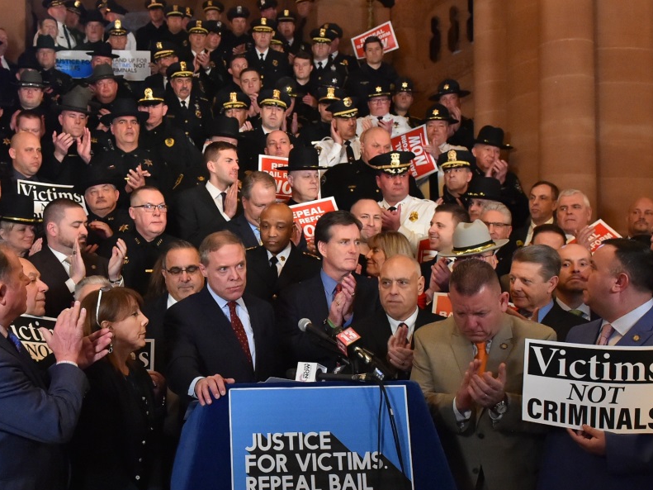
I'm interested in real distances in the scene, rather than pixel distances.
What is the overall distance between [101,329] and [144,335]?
318mm

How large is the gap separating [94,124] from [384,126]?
337cm

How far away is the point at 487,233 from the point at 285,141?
3.56 metres

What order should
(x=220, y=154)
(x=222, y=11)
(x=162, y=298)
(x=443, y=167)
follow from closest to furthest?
(x=162, y=298), (x=220, y=154), (x=443, y=167), (x=222, y=11)

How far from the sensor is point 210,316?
17.8 ft

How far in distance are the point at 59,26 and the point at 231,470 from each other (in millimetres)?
12487

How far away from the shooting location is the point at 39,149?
27.4 ft

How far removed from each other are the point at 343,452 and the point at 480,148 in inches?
289

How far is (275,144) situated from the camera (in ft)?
31.4

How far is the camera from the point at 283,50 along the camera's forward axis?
15.3 meters

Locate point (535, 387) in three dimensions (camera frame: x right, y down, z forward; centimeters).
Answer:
(85, 58, 421)

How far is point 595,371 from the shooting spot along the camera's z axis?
4.12 meters

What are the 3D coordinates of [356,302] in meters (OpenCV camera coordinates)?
(0.18, 0.35, 6.30)

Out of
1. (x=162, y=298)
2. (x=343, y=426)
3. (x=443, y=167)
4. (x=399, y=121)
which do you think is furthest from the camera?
(x=399, y=121)

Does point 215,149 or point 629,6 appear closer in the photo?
point 215,149

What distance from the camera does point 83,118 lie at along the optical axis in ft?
30.8

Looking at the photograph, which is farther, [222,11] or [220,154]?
[222,11]

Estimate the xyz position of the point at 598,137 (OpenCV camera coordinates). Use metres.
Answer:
(2.93, -1.16, 11.34)

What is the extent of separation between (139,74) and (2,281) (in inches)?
439

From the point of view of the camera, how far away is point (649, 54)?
11.4m

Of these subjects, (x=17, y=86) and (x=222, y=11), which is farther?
(x=222, y=11)

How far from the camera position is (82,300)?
4.86 meters

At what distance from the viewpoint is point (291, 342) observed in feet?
19.5
